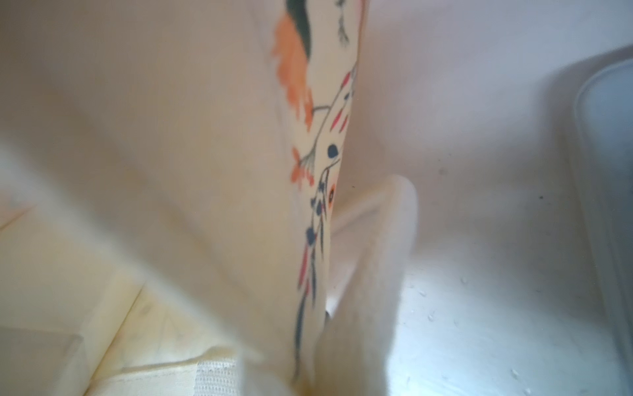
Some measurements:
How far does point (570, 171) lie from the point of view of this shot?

Estimated at 12.2 centimetres.

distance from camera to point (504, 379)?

12.5 centimetres or so.

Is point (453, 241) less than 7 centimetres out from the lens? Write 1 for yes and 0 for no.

0

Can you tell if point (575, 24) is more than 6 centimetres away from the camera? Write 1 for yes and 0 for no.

1

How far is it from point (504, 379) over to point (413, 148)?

That's roughly 14.7 centimetres.

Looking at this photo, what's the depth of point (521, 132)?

About 14.0 centimetres from the camera.

